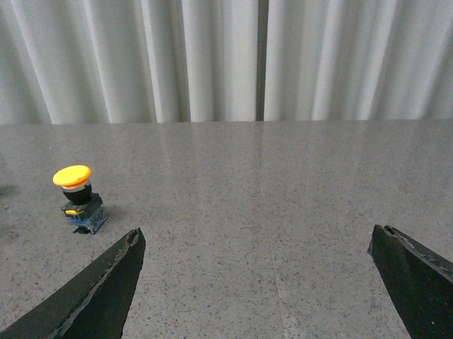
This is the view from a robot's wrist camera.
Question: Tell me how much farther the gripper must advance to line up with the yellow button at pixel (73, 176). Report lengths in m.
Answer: 0.184 meters.

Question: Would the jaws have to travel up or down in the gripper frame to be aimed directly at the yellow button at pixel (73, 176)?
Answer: Down.

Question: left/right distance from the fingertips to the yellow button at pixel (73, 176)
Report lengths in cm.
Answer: Left by 17.5 centimeters.

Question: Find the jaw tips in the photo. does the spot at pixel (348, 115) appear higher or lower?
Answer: Higher.

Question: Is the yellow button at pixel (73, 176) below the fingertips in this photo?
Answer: No.

